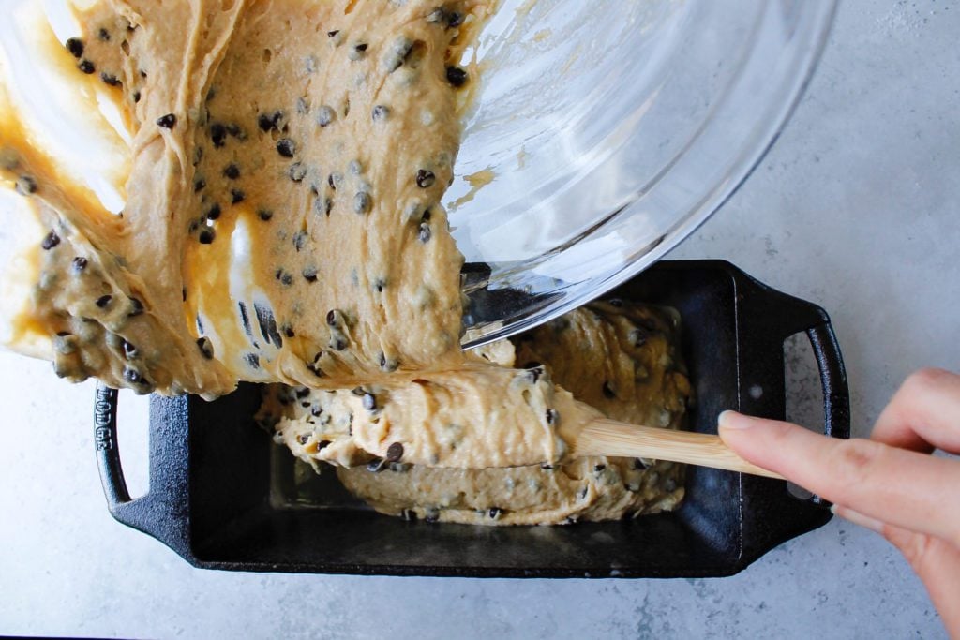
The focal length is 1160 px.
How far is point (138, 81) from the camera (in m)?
0.358
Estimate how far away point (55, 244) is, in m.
0.351
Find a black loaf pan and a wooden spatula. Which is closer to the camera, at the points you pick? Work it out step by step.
Black loaf pan: at (678, 543), depth ≈ 49.0 cm
Wooden spatula: at (660, 445), depth ≈ 42.1 cm
Depths: 42.1 < 49.0
Closer to the camera: wooden spatula
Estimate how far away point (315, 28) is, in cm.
36.9
